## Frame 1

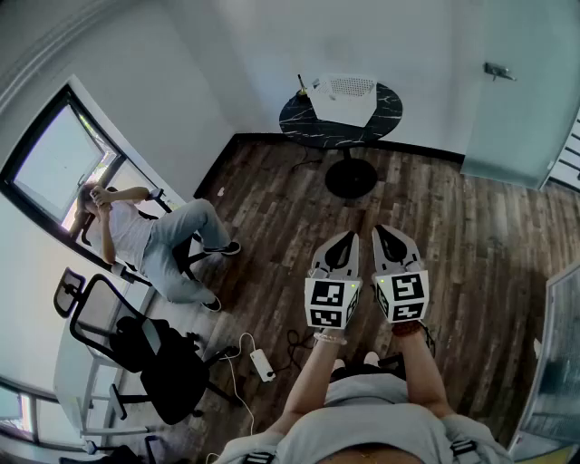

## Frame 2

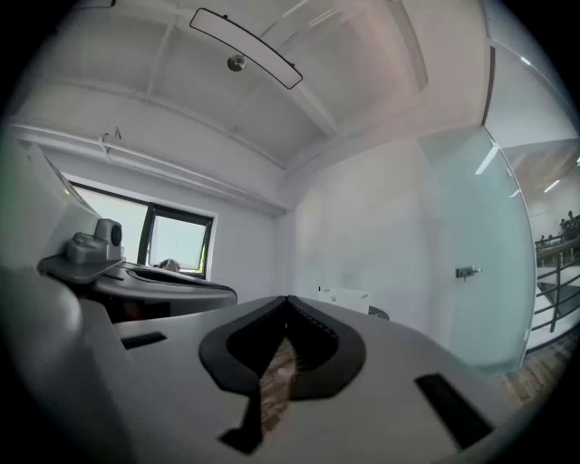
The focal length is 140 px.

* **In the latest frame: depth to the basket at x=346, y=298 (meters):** 0.85
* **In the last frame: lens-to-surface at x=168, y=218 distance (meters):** 1.64
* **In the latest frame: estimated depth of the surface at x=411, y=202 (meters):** 1.07
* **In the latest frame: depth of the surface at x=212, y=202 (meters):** 1.82
